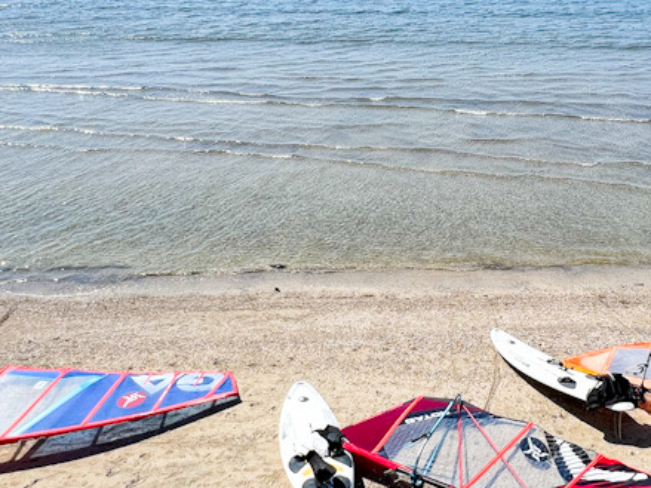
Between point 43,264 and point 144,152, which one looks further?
point 144,152

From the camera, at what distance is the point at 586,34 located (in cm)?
4156

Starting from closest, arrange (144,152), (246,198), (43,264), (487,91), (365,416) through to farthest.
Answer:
(365,416) < (43,264) < (246,198) < (144,152) < (487,91)

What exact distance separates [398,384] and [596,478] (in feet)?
12.8

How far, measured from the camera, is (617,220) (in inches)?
731

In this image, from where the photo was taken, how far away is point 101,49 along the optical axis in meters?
41.4

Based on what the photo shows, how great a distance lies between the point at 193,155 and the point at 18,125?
26.0 feet

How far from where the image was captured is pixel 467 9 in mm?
53241

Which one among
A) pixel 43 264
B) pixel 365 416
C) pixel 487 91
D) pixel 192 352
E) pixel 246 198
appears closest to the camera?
pixel 365 416

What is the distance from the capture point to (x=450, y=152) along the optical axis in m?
23.5

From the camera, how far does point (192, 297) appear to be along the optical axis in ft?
52.6

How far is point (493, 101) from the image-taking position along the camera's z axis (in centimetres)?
2865

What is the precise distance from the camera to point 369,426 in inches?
427

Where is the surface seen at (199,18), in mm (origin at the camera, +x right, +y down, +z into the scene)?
(-8631, -15664, 51235)

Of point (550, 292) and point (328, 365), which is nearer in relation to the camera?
point (328, 365)

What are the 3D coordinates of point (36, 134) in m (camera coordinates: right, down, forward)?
(-10.23, -3.92, 26.76)

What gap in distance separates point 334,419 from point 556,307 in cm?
610

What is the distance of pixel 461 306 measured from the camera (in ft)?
49.2

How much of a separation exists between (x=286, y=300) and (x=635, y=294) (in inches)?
293

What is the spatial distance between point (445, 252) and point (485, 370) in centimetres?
510

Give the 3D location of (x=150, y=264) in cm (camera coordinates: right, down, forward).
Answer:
(-410, 49, 1763)

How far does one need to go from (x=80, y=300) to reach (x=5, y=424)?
522cm
